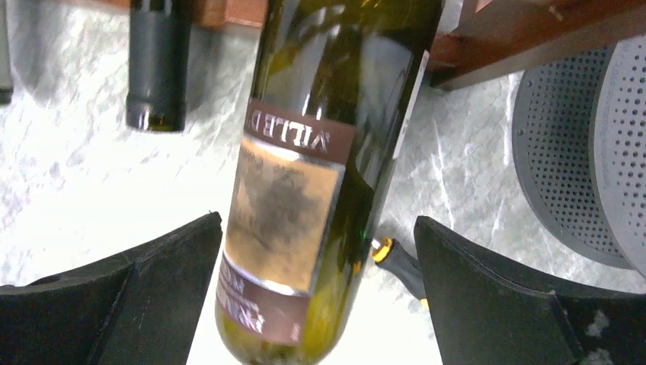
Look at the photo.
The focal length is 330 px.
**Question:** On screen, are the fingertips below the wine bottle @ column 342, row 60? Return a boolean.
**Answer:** True

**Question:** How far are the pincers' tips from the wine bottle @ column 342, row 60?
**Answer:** 2.8 inches

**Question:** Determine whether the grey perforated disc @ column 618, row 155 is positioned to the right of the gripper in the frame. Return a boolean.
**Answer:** True

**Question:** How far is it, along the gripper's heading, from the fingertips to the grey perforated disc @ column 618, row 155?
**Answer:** 0.9 inches

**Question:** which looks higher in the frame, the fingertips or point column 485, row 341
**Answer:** The fingertips

